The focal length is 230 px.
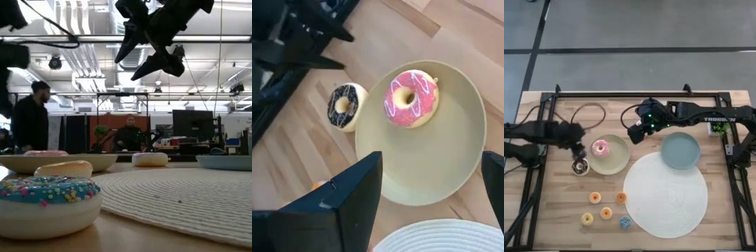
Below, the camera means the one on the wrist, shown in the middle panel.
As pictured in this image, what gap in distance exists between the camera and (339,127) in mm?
390

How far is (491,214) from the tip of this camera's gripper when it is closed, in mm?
196

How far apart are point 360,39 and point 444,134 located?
0.839ft

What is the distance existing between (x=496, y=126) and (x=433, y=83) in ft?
0.325

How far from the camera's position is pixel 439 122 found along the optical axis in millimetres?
306

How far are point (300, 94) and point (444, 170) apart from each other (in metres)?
0.361

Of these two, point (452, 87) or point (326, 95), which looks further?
point (326, 95)

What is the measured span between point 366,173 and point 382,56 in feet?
1.137

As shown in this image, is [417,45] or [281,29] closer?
[281,29]

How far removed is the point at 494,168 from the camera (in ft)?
0.284

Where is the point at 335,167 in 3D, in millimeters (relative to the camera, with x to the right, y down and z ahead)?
(-73, 73, 415)

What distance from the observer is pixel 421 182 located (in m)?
0.304

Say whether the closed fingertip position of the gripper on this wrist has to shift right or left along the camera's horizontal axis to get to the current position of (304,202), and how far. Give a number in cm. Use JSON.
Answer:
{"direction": "left", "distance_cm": 4.8}

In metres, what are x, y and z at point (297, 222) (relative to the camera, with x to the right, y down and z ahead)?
(-0.014, 0.017, 0.043)

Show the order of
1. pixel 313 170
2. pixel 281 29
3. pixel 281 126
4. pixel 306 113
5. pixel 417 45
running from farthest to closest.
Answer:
pixel 281 126, pixel 306 113, pixel 313 170, pixel 417 45, pixel 281 29

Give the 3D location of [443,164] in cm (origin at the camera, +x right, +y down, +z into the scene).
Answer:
(8.5, 5.1, 28.9)

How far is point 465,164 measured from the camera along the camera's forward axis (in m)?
0.268

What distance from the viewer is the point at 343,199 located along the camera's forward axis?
0.065 metres

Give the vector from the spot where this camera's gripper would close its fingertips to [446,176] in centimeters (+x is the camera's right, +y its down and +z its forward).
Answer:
(5.8, 4.6, 17.4)

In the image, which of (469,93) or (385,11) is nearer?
(469,93)

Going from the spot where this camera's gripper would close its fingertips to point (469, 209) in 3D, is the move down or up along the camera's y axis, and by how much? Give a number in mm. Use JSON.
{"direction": "down", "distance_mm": 85}

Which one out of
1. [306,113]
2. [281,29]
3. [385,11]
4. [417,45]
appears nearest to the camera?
[281,29]

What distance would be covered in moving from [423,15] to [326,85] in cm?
22.9

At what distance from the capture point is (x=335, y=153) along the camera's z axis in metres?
0.422

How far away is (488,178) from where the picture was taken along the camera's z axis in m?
0.092

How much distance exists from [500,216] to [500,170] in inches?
0.73

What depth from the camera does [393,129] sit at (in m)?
0.351
